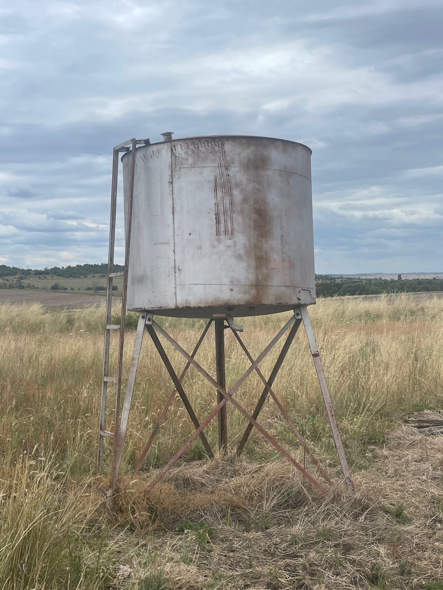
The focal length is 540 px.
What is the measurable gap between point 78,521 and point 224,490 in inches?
54.0

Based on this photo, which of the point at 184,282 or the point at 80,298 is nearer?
the point at 184,282

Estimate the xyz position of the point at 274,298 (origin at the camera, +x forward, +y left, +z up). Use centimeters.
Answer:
(437, -43, -2)

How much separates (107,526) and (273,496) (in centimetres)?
139

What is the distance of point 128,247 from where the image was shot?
4.62m

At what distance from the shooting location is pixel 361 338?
11000 millimetres

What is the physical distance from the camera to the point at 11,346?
29.6ft

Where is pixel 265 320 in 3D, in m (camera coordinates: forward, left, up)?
(16.17, -1.33, -0.76)

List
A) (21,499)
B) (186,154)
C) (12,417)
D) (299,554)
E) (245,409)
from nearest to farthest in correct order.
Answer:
(21,499) → (299,554) → (186,154) → (12,417) → (245,409)

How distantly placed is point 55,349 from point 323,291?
20.7 meters

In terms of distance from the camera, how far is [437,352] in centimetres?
906

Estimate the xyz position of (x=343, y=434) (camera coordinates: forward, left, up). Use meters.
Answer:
(6.42, -1.46, -1.67)

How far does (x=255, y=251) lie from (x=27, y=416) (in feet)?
10.8

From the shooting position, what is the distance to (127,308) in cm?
473

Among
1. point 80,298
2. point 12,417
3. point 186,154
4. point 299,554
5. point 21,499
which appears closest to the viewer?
point 21,499

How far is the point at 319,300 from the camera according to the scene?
19.3 m

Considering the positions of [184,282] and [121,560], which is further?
[184,282]

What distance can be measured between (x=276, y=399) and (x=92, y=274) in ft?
179

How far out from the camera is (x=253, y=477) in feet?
15.8

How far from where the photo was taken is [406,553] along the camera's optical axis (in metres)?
3.67

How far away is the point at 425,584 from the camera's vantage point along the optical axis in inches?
128

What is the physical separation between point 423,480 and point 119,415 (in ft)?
10.5

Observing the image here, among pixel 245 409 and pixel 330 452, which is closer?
pixel 330 452
